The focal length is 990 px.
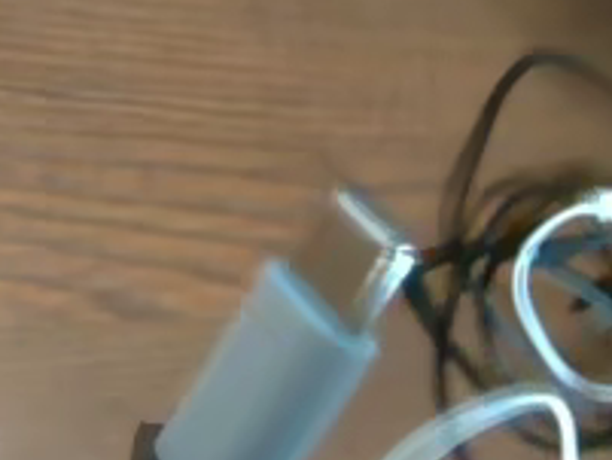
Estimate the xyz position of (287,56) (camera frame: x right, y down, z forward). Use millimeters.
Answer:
(-9, -78, 455)

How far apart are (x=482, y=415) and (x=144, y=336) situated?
178 millimetres

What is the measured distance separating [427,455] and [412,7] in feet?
0.68

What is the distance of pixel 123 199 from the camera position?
404 mm

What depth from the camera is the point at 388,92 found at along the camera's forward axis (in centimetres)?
48.6

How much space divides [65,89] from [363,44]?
154 millimetres

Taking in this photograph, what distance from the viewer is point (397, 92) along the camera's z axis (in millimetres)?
489

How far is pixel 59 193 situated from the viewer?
1.273 feet

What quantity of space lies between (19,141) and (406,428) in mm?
219

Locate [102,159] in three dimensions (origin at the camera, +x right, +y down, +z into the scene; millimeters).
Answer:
(-83, -28, 399)

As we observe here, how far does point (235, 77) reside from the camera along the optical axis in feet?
1.44

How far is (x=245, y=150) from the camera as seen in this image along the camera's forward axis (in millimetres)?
439

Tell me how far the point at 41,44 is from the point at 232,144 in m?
0.10

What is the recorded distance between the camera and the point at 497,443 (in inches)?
20.03

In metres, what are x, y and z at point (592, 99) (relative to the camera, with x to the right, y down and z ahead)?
(0.144, -0.070, 0.562)

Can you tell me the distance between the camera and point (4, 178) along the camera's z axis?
0.38 m

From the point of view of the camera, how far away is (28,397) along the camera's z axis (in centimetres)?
37.7
